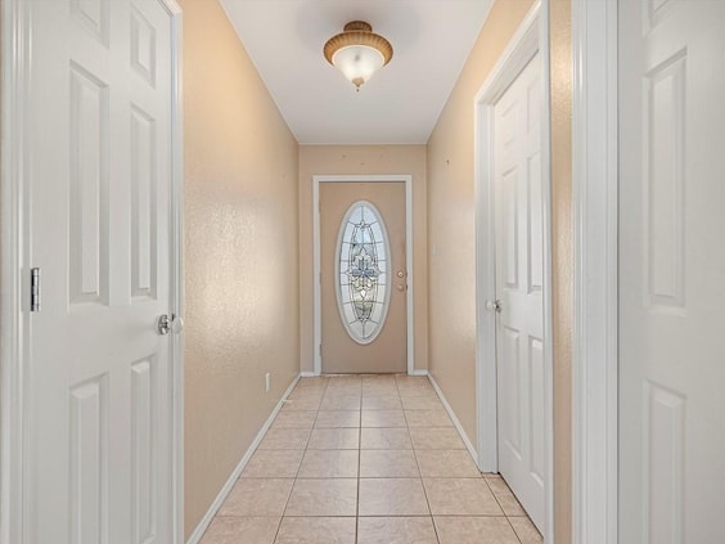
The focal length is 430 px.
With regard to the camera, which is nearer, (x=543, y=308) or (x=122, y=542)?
(x=122, y=542)

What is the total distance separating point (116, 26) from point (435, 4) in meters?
1.52

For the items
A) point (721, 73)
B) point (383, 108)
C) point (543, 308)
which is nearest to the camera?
point (721, 73)

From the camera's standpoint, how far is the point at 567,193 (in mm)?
1336

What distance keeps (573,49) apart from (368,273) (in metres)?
3.42

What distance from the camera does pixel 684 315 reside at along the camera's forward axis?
0.97 m

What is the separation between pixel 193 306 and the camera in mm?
1771

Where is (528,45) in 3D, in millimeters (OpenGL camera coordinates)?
(674, 914, -1726)

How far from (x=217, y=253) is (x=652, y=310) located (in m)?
1.76

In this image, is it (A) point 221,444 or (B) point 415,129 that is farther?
(B) point 415,129

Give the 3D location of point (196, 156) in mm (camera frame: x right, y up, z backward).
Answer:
(-695, 484, -1814)

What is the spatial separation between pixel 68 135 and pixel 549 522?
1848 mm

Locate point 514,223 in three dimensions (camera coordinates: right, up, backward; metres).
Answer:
(0.73, 0.23, -2.04)

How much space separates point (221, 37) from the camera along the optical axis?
84.6 inches

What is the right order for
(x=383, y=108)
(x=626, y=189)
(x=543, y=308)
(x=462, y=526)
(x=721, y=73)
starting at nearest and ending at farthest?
(x=721, y=73)
(x=626, y=189)
(x=543, y=308)
(x=462, y=526)
(x=383, y=108)

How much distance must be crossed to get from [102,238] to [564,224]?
1372 mm

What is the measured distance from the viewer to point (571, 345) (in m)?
1.31

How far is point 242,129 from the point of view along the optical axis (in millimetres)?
2498

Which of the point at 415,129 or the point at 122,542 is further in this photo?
the point at 415,129

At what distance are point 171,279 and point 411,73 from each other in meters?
2.14

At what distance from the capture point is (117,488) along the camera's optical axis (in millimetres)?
1274

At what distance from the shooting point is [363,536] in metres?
1.77

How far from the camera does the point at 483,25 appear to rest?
2277 millimetres
